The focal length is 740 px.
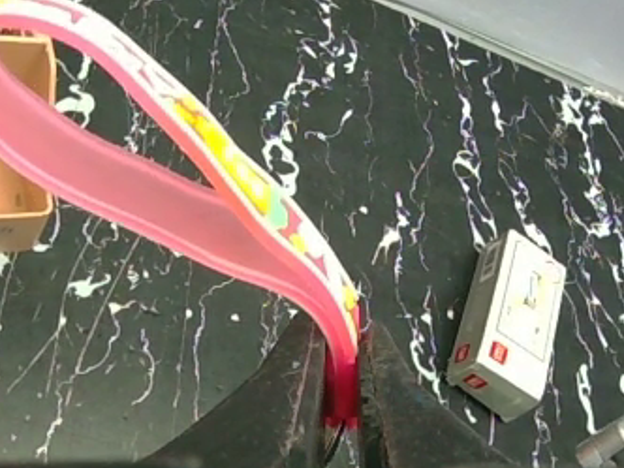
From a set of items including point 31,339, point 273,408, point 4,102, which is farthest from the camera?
point 31,339

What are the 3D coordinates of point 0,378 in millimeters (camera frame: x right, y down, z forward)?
(-143, 67, 345)

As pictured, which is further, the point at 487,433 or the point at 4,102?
the point at 487,433

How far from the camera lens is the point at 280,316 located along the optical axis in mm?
428

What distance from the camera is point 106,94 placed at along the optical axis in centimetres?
43.5

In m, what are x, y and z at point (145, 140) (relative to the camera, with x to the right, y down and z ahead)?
(-0.096, -0.055, 0.435)

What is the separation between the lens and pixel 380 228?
49.2 centimetres

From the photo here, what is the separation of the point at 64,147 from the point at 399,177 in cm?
41.0

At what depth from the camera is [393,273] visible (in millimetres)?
481

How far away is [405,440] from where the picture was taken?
8.4cm

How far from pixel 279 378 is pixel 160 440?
0.280 metres

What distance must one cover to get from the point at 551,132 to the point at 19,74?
1.472ft

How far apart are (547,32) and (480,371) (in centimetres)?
36.0

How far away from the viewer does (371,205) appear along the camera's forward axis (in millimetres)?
496

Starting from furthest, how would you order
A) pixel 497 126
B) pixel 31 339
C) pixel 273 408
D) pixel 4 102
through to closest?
pixel 497 126
pixel 31 339
pixel 4 102
pixel 273 408

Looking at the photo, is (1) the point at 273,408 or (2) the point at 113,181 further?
(2) the point at 113,181

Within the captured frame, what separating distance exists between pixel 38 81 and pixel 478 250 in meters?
0.318

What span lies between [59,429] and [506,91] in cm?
44.8

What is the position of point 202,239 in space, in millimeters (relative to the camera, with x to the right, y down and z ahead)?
(-18, 1, 124)

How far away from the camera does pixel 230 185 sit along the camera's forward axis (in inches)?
4.50

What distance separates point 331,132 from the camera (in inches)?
19.95

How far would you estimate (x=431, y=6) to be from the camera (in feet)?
2.025
